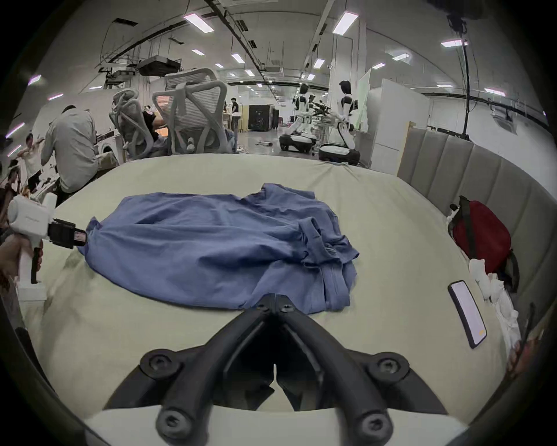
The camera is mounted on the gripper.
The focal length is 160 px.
Operator: In terms of distance to the camera, which is greater: point x=263, y=250 or point x=274, y=125?
A. point x=263, y=250
B. point x=274, y=125
Robot: B.
Operator: how far away is point x=363, y=210 from point x=392, y=132
A. 5.166 m
B. 1.532 m
C. 0.834 m
D. 2.813 m
Robot: D.
Operator: Which has more distance from the camera: point x=363, y=210 or point x=370, y=292?
A. point x=363, y=210
B. point x=370, y=292
Robot: A.
Operator: distance point x=274, y=125 and point x=321, y=331
A. 32.056 m
B. 3.612 m
C. 7.479 m
D. 15.484 m
Robot: C.
Operator: In this picture, how far from the camera is point x=236, y=244?
A. 0.128 m
B. 0.253 m
C. 0.180 m
D. 0.355 m
Robot: B.
Operator: Quick one: depth of point x=321, y=331?
A. 0.014 m
B. 0.006 m
C. 0.067 m
D. 0.030 m
Robot: C.
Operator: distance from camera to point x=392, y=132?
A. 2.100 m
B. 4.457 m
Robot: A.
